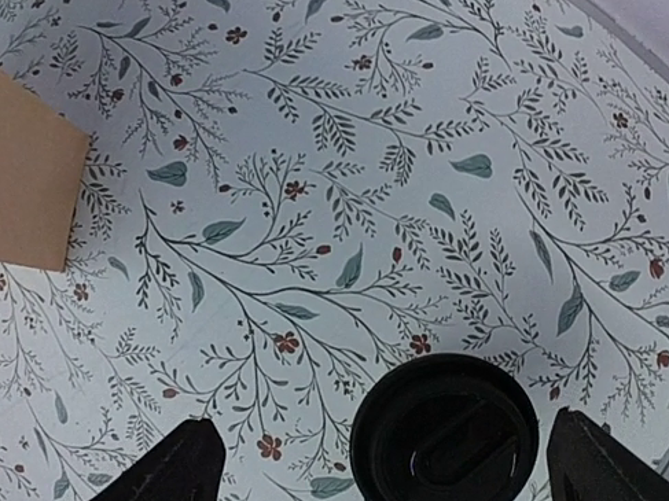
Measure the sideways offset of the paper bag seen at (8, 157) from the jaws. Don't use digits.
two hundred twenty-seven millimetres to the left
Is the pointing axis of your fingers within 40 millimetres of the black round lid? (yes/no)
no
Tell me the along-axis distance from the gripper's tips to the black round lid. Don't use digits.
sixty-three millimetres
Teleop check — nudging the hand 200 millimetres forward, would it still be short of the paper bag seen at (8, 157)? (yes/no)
no
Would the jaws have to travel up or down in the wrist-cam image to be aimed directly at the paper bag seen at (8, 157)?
up
